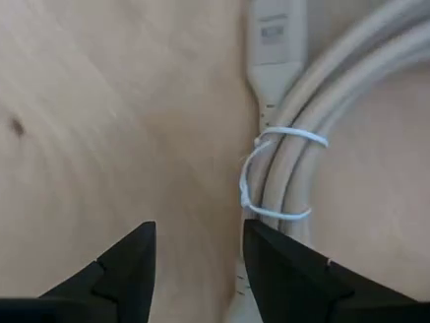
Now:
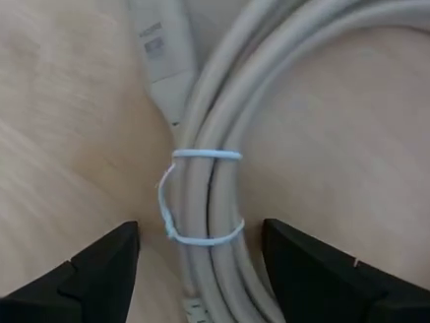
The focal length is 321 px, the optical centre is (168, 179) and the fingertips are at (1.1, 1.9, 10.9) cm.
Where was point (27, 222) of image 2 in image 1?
[89, 166]
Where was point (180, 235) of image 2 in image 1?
[253, 205]
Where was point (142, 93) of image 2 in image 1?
[237, 72]
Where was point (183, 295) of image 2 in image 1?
[238, 257]
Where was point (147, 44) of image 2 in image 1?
[264, 29]
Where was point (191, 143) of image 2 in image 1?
[288, 123]
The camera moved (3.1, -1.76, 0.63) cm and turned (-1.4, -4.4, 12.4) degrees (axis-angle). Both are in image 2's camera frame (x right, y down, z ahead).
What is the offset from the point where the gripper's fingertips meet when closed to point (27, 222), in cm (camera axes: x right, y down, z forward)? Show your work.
Match in image 1: (89, 166)
Lens distortion: small
Without the rotation = (89, 166) rotated by (1.4, 4.4, -12.4) degrees = (113, 173)
Disparity in x = 113 - 27 = 86 px
Pixels from centre = 113 - 168 = -55 px
Depth = (focal length * move right - pixels from centre * move ahead) / disparity = (321 * 3.1 - (-55) * 0.63) / 86 = (995.1 - (-34.65)) / 86 = 1029.75 / 86 = 12.0 cm
Right of the camera = (x - centre x) * depth / focal length = (27 - 168) * 12.0 / 321 = -5.3 cm
Down from the camera = (y - centre y) * depth / focal length = (222 - 179) * 12.0 / 321 = 1.6 cm
From the fingertips = (right, down, depth) - fingertips = (-5.3, 1.6, 12.0) - (1.1, 1.9, 10.9) = (-6.4, -0.3, 1.1) cm
Between the fingers? no
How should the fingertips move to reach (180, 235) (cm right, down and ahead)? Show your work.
Match in image 1: (253, 205)
Lens distortion: small
Without the rotation = (253, 205) rotated by (1.4, 4.4, -12.4) degrees = (283, 176)
Disparity in x = 283 - 180 = 103 px
Pixels from centre = 283 - 168 = 115 px
Depth = (focal length * move right - pixels from centre * move ahead) / disparity = (321 * 3.1 - 115 * 0.63) / 103 = (995.1 - 72.45) / 103 = 922.65 / 103 = 9.0 cm
Right of the camera = (x - centre x) * depth / focal length = (180 - 168) * 9.0 / 321 = 0.3 cm
Down from the camera = (y - centre y) * depth / focal length = (235 - 179) * 9.0 / 321 = 1.6 cm
From the fingertips = (right, down, depth) - fingertips = (0.3, 1.6, 9.0) - (1.1, 1.9, 10.9) = (-0.8, -0.3, -1.9) cm
Between the fingers? yes
